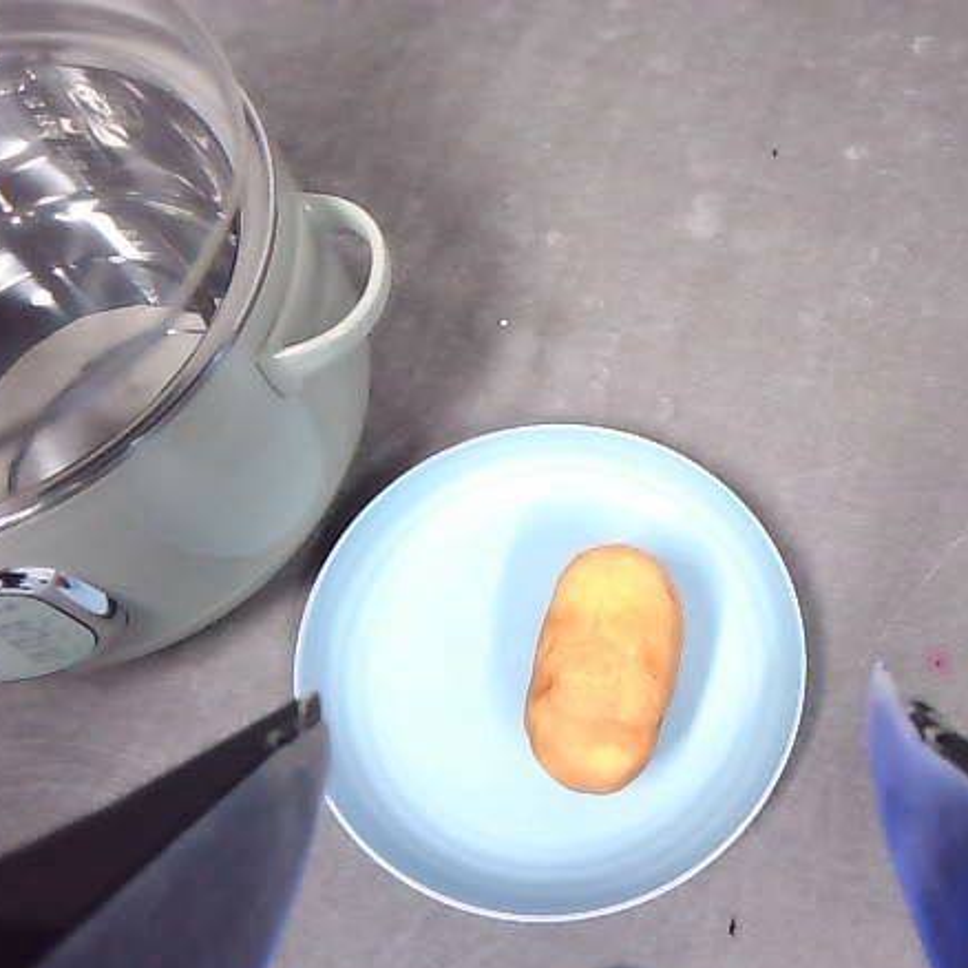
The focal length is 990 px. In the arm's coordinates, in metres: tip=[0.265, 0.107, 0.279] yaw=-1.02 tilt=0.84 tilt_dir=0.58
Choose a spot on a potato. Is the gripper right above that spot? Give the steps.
Potato: pixel (613, 628)
Going straight down, the gripper lands at: (618, 921)
Gap right in the image ≈ -0.002 m
Gap up in the image ≈ 0.090 m
Image right, in the arm's axes = (cos(yaw), sin(yaw)) = (cos(-1.02), sin(-1.02)) = (0.523, -0.852)
Image up, in the arm's axes = (-sin(yaw), cos(yaw)) = (0.852, 0.523)
Move = gap right · image right + gap up · image up = -0.002 · (0.523, -0.852) + 0.090 · (0.852, 0.523) = (0.076, 0.049) m
Goal = tip + move = (0.265, 0.107) + (0.076, 0.049) = (0.341, 0.156) m
Length of the move = √(0.076² + 0.049²) = 0.090 m
Lined up (within 0.02 m)? 0.090 ≥ 0.02, so no
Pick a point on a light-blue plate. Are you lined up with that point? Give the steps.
Light-blue plate: pixel (432, 595)
Going straight down, the gripper lands at: (618, 921)
Gap right in the image ≈ -0.079 m
Gap up in the image ≈ 0.125 m
Image right, in the arm's axes = (cos(yaw), sin(yaw)) = (cos(-1.02), sin(-1.02)) = (0.523, -0.852)
Image up, in the arm's axes = (-sin(yaw), cos(yaw)) = (0.852, 0.523)
Move = gap right · image right + gap up · image up = -0.079 · (0.523, -0.852) + 0.125 · (0.852, 0.523) = (0.065, 0.133) m
Goal = tip + move = (0.265, 0.107) + (0.065, 0.133) = (0.330, 0.240) m
Length of the move = √(0.065² + 0.133²) = 0.148 m
Lined up (within 0.02 m)? 0.148 ≥ 0.02, so no
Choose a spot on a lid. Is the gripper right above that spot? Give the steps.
Lid: pixel (67, 142)
Going straight down, the gripper lands at: (618, 921)
Gap right in the image ≈ -0.227 m
Gap up in the image ≈ 0.287 m
Image right, in the arm's axes = (cos(yaw), sin(yaw)) = (cos(-1.02), sin(-1.02)) = (0.523, -0.852)
Image up, in the arm's axes = (-sin(yaw), cos(yaw)) = (0.852, 0.523)
Move = gap right · image right + gap up · image up = -0.227 · (0.523, -0.852) + 0.287 · (0.852, 0.523) = (0.126, 0.344) m
Goal = tip + move = (0.265, 0.107) + (0.126, 0.344) = (0.391, 0.451) m
Length of the move = √(0.126² + 0.344²) = 0.366 m
Lined up (within 0.02 m)? 0.366 ≥ 0.02, so no
